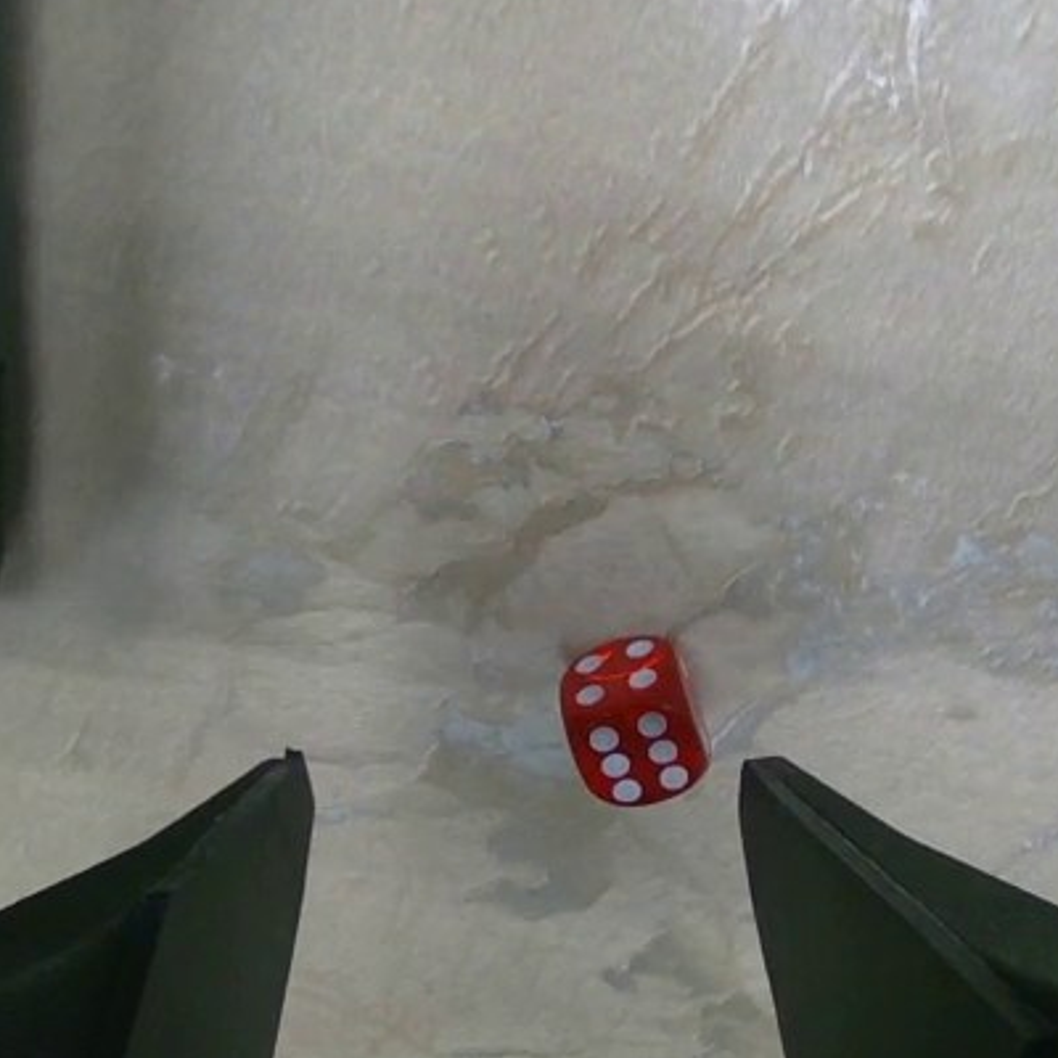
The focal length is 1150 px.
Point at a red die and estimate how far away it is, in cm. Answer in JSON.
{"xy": [628, 704], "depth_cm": 15.5}
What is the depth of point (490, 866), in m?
0.189
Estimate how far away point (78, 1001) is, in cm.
6.9
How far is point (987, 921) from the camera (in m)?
0.084
